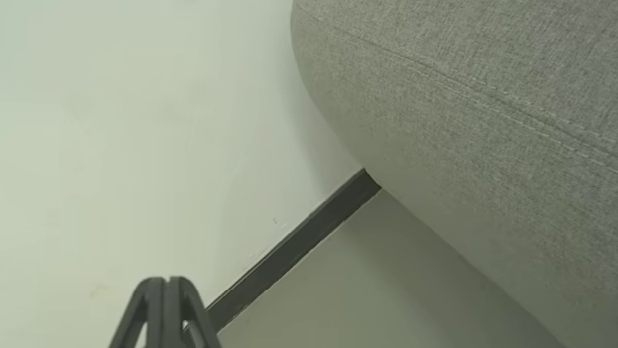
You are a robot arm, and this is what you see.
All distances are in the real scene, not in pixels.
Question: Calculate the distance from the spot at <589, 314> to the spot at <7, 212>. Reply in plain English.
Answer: The vector from the spot at <589, 314> to the spot at <7, 212> has a length of 55.4cm.

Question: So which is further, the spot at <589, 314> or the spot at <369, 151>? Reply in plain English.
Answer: For the spot at <589, 314> versus the spot at <369, 151>, the deeper object is the spot at <369, 151>.

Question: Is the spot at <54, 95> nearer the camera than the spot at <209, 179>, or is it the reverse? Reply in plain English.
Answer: When the spot at <54, 95> and the spot at <209, 179> are compared by distance to the camera, the closer is the spot at <54, 95>.

